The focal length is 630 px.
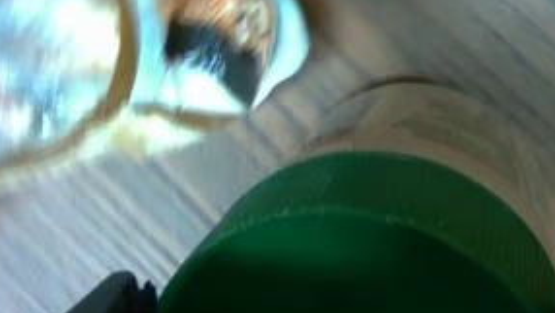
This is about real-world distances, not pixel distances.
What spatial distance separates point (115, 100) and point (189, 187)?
36 mm

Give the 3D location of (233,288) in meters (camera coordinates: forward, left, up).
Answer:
(0.082, 0.005, -0.016)

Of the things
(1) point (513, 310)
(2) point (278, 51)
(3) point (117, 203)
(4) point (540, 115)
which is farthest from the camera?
(3) point (117, 203)

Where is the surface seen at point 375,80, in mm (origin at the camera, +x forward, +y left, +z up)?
(167, -27, 20)

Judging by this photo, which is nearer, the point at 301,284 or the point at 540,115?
the point at 301,284

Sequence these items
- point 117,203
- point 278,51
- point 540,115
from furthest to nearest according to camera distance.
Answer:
1. point 117,203
2. point 540,115
3. point 278,51

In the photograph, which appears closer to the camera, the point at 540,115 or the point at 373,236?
the point at 373,236

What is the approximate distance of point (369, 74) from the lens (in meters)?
0.17

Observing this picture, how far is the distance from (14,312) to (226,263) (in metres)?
0.15

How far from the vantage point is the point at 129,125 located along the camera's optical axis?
0.17m

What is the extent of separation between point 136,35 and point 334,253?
89 millimetres

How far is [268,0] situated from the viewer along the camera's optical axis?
138 millimetres

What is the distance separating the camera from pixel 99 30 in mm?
146

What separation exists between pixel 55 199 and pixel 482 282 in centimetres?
14.8

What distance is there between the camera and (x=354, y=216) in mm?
75

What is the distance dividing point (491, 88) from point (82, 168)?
11.6 cm

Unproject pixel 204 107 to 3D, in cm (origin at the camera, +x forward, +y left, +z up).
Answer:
(16.4, 1.8, 1.3)

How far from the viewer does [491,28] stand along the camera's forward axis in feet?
0.51

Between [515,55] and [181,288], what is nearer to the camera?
[181,288]

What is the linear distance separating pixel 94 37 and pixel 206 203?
0.06 metres

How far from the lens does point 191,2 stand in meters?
0.15

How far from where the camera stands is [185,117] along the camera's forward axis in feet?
0.54

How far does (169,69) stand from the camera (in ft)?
0.51
